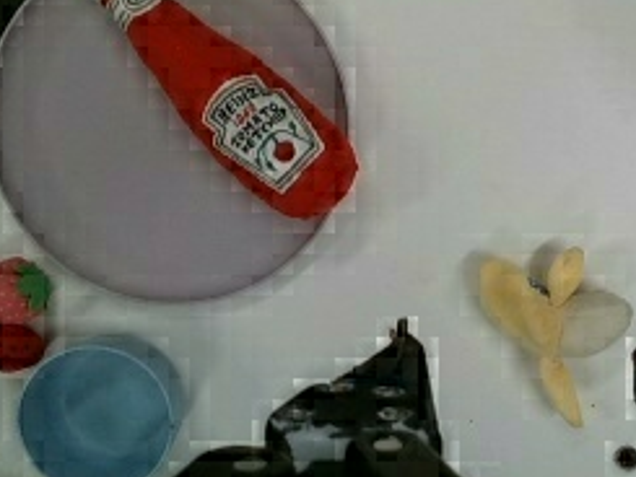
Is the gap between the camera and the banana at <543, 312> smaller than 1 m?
Yes
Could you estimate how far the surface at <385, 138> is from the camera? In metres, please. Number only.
0.580
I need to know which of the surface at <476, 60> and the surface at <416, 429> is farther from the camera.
surface at <476, 60>
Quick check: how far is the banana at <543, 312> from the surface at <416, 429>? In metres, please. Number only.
0.469
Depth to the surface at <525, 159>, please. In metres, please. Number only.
0.575
